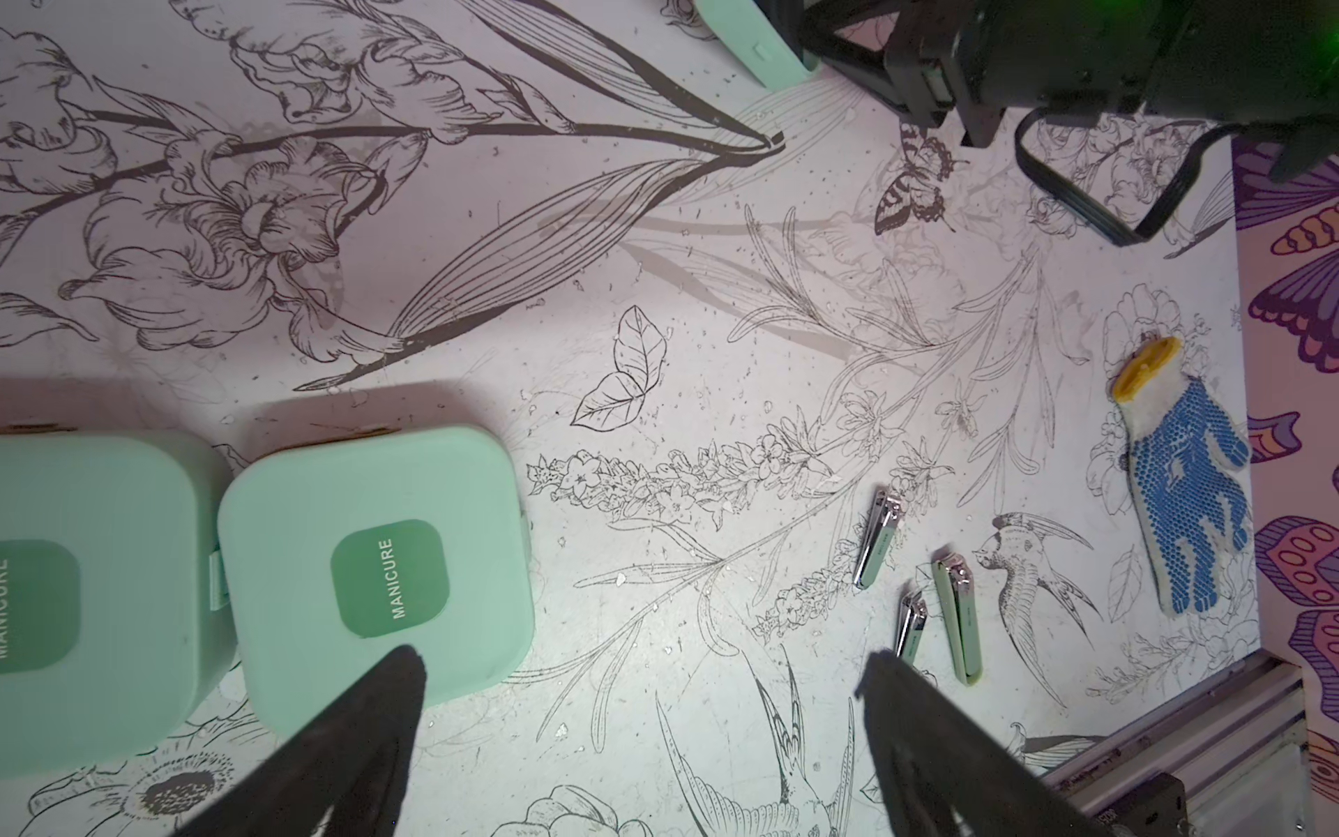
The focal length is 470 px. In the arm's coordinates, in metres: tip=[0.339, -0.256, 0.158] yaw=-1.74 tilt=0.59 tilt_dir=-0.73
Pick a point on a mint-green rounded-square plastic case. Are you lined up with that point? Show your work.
Mint-green rounded-square plastic case: at (374, 536)
Where the gripper would land: (549, 528)
Offset right in the picture ~ -0.072 m
Offset up in the picture ~ 0.007 m
Picture right, in the arm's axes = (cos(yaw), sin(yaw)) = (cos(-1.74), sin(-1.74)) = (-0.168, -0.986)
Picture up, in the arm's axes = (-sin(yaw), cos(yaw)) = (0.986, -0.168)
Move = offset right * picture right + offset up * picture up = -0.072 * (-0.168, -0.986) + 0.007 * (0.986, -0.168) = (0.019, 0.070) m
New position = tip + move = (0.339, -0.256) + (0.019, 0.070) = (0.358, -0.186) m
Length of the move = sqrt(0.019**2 + 0.070**2) = 0.073 m
Lined up (within 0.02 m)? 0.073 >= 0.02, so no
